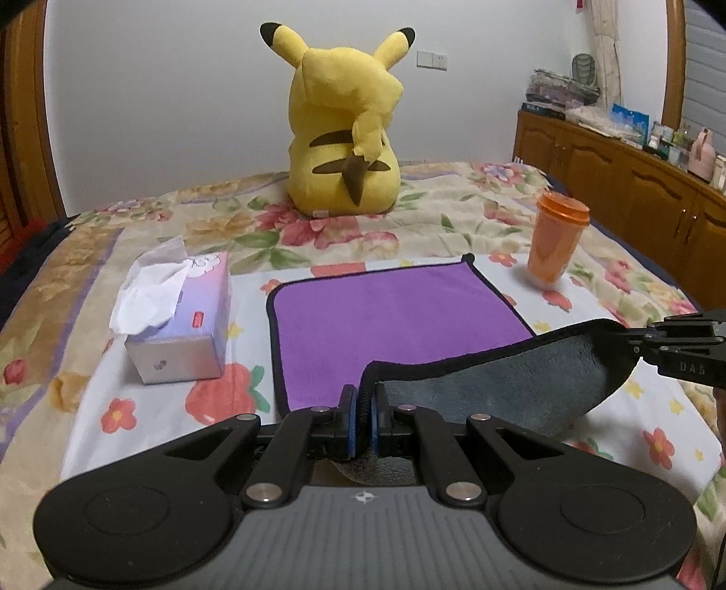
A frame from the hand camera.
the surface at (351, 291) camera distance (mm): 423
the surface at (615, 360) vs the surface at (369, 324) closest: surface at (615, 360)
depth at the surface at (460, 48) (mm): 1314
